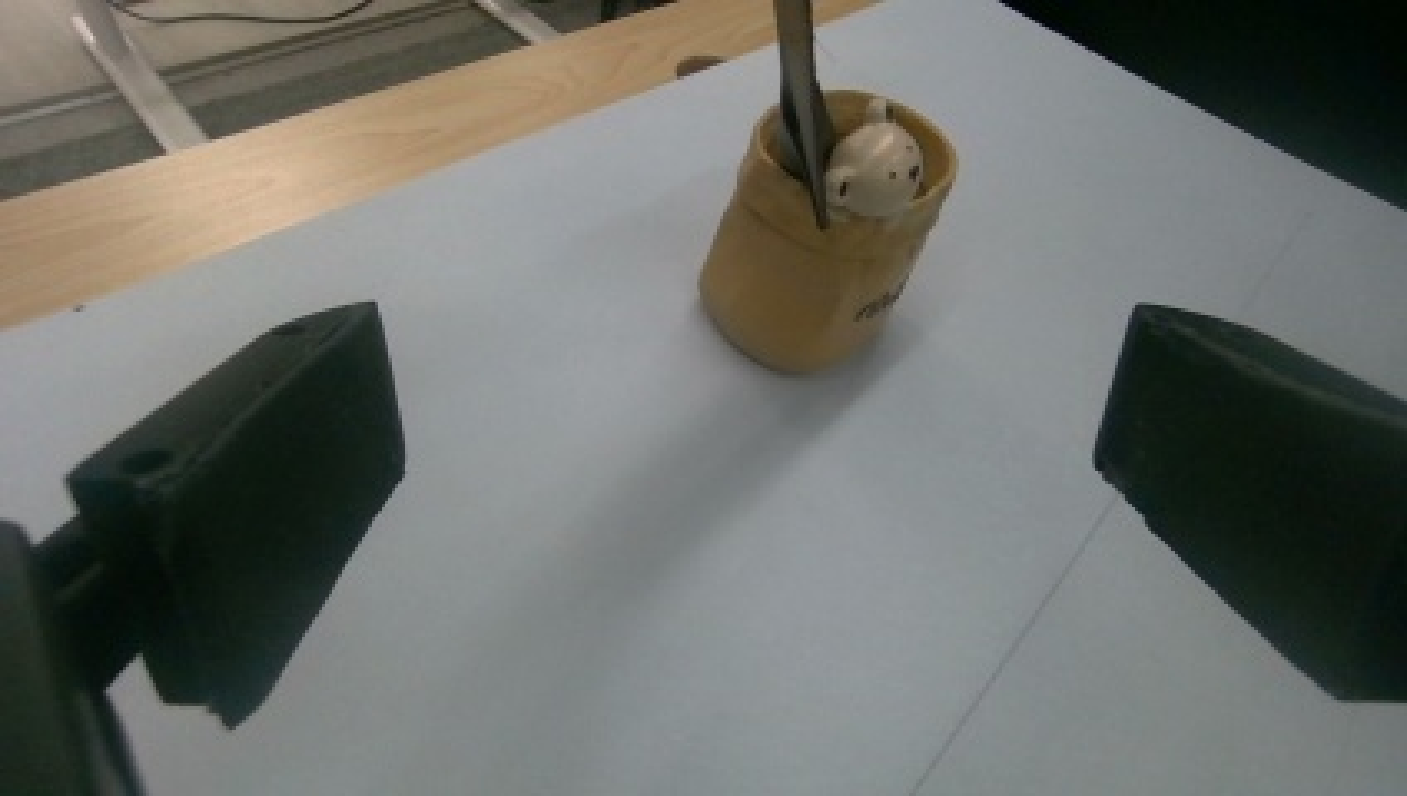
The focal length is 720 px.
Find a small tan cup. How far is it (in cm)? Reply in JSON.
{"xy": [798, 283], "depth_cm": 24.8}
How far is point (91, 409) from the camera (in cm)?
22.6
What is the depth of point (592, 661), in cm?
20.5
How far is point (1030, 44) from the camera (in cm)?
50.3
